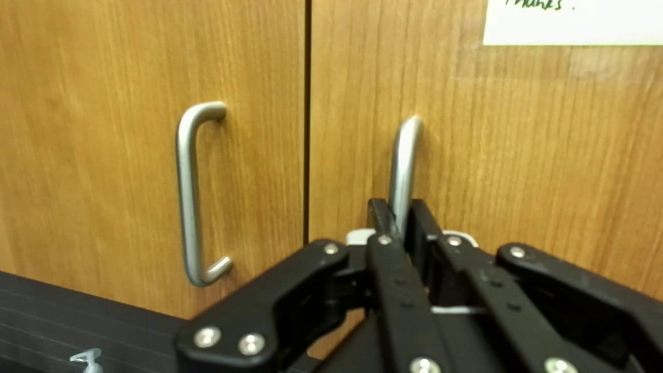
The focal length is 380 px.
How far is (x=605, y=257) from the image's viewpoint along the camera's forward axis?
6.33 inches

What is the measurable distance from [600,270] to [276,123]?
161 mm

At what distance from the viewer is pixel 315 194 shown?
7.63 inches

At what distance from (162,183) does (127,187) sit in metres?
0.029

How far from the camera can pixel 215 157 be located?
20.9 cm

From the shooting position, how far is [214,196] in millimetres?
217

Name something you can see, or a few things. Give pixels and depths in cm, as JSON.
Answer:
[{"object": "upright metal handle", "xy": [406, 160], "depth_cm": 14.4}, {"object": "wooden cabinet door", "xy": [518, 155], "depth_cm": 15.9}, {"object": "pale note", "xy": [575, 24], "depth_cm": 14.0}]

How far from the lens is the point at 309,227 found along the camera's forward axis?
8.14 inches

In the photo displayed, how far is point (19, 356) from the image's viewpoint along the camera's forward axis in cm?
84.6

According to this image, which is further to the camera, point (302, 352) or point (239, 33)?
point (239, 33)

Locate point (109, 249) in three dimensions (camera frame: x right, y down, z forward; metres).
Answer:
(-0.152, 0.043, 0.260)

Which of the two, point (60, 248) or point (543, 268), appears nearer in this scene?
point (543, 268)

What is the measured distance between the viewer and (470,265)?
0.366ft

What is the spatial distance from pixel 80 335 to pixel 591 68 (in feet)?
3.043

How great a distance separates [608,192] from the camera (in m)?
0.152

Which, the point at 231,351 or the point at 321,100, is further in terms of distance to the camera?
the point at 321,100

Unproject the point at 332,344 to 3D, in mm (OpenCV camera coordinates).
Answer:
(0, 91, 219)

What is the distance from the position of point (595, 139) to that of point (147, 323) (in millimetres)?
750
